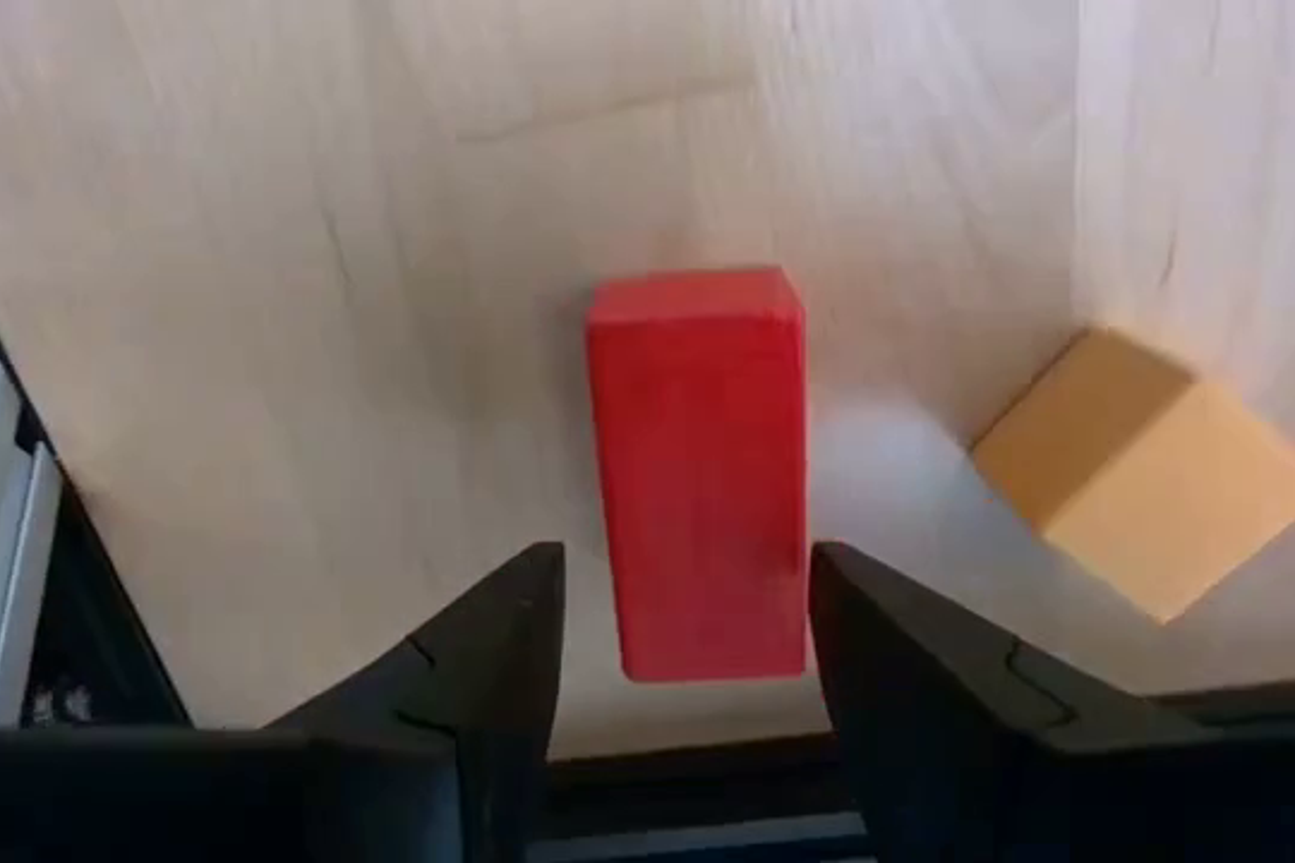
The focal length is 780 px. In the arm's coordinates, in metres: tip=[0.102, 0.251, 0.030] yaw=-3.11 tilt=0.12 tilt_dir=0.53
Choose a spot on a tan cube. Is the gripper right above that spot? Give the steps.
Tan cube: pixel (1152, 471)
Going straight down, the gripper lands at: (689, 551)
Error right in the image ~ 0.061 m
Error up in the image ~ 0.015 m
Image right, in the arm's axes = (cos(yaw), sin(yaw)) = (cos(-3.11), sin(-3.11)) = (-1.000, -0.032)
Image up, in the arm's axes = (-sin(yaw), cos(yaw)) = (0.032, -1.000)
Move = error right * image right + error up * image up = 0.061 * (-1.000, -0.032) + 0.015 * (0.032, -1.000) = (-0.061, -0.017) m
Goal = tip + move = (0.102, 0.251) + (-0.061, -0.017) = (0.041, 0.234) m
Length of the move = sqrt((-0.061)**2 + (-0.017)**2) = 0.063 m
Lined up (within 0.02 m)? 0.063 >= 0.02, so no
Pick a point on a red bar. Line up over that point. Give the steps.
Red bar: pixel (699, 471)
Going straight down, the gripper lands at: (689, 551)
Error right in the image ~ 0.000 m
Error up in the image ~ 0.013 m
Image right, in the arm's axes = (cos(yaw), sin(yaw)) = (cos(-3.11), sin(-3.11)) = (-1.000, -0.032)
Image up, in the arm's axes = (-sin(yaw), cos(yaw)) = (0.032, -1.000)
Move = error right * image right + error up * image up = 0.000 * (-1.000, -0.032) + 0.013 * (0.032, -1.000) = (0.000, -0.013) m
Goal = tip + move = (0.102, 0.251) + (0.000, -0.013) = (0.102, 0.238) m
Length of the move = sqrt(0.000**2 + (-0.013)**2) = 0.013 m
Lined up already (within 0.02 m)? 0.013 < 0.02, so yes
